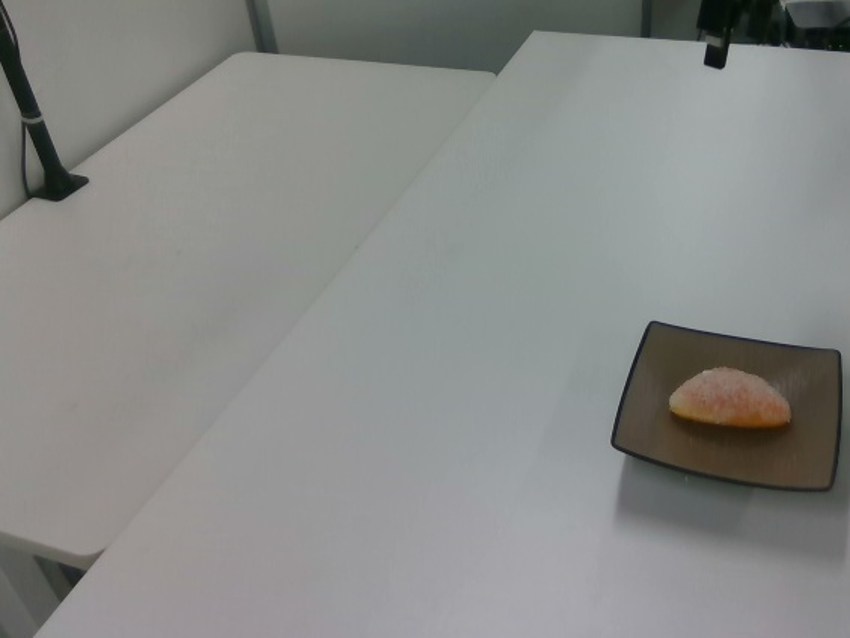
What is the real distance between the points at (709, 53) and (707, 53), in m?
0.002
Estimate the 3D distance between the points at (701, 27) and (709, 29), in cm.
0.8
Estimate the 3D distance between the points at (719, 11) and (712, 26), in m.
0.018
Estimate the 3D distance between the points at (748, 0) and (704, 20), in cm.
4.7
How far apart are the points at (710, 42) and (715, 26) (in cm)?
3.0
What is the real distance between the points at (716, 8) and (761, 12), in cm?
12.1
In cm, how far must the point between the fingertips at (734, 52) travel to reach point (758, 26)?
4.5
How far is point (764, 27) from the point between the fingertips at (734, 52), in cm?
4.6
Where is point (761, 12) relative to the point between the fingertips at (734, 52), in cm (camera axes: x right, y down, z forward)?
3.0, -4.3, 0.4
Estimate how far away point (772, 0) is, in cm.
96.0
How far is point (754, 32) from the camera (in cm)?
99.4
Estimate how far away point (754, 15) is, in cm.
98.5
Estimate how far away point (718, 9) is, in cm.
88.3
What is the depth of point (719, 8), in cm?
88.1
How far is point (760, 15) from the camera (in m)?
0.980
